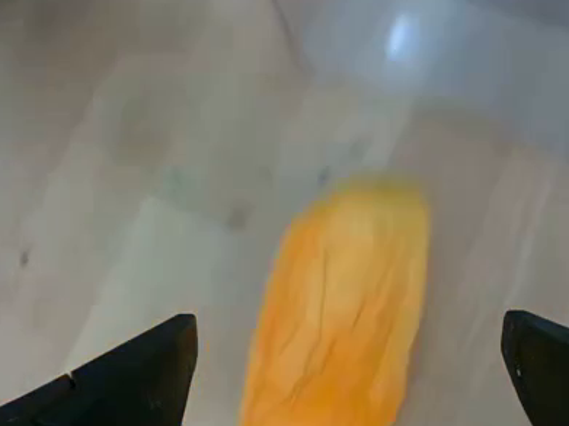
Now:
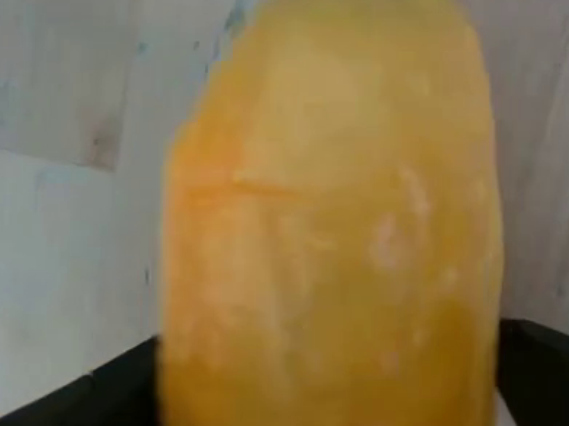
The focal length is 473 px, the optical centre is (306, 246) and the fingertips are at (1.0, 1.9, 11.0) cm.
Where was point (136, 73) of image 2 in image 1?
[265, 186]
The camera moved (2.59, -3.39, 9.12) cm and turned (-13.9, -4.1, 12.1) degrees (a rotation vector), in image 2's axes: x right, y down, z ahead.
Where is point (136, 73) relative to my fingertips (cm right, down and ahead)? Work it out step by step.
In image 1: (265, 186)
Lens distortion: small
Without the rotation = (265, 186) rotated by (13.9, 4.1, -12.1) degrees = (273, 72)
Parallax in x = 273 - 136 = 137 px
Pixels from centre = 273 - 306 = -33 px
Depth = (focal length * move right - pixels from centre * move ahead) / parallax = (473 * 2.59 - (-33) * 9.12) / 137 = (1225.07 - (-300.96)) / 137 = 1526.03 / 137 = 11.1 cm
Right of the camera = (x - centre x) * depth / focal length = (136 - 306) * 11.1 / 473 = -4.0 cm
Down from the camera = (y - centre y) * depth / focal length = (73 - 246) * 11.1 / 473 = -4.1 cm
Offset = (right, down, depth) - fingertips = (-4.0, -4.1, 11.1) - (1.0, 1.9, 11.0) = (-5.0, -6.0, 0.1) cm
Would the fingertips close on that exact spot? no
